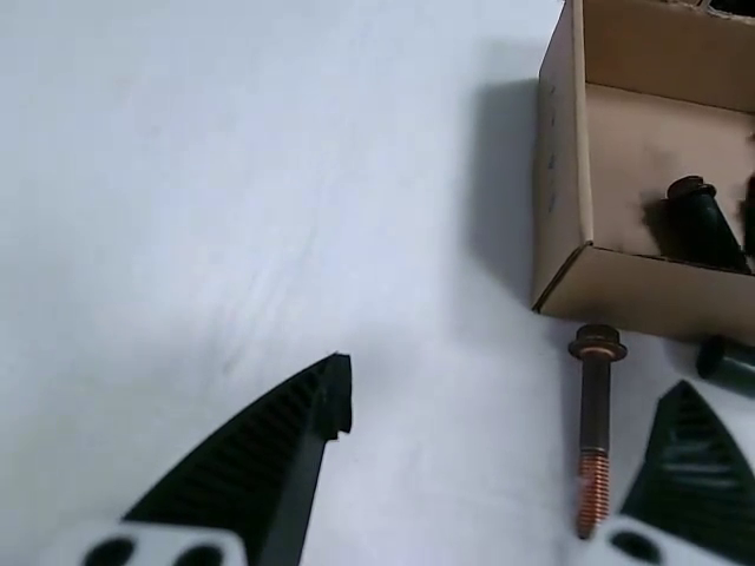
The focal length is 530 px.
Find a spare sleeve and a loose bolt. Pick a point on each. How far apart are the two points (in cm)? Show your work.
Spare sleeve: pixel (730, 362), depth ≈ 19.6 cm
Loose bolt: pixel (592, 426), depth ≈ 18.5 cm
Offset across the image ≈ 5.9 cm
Depth offset = 19.6 - 18.5 = 1.1 cm
Total distance = √(offset across the image² + depth offset²) = √(5.9² + 1.1²) = 6.0 cm
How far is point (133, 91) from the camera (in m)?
0.27
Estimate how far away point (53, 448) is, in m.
0.18
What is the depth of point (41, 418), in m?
0.18
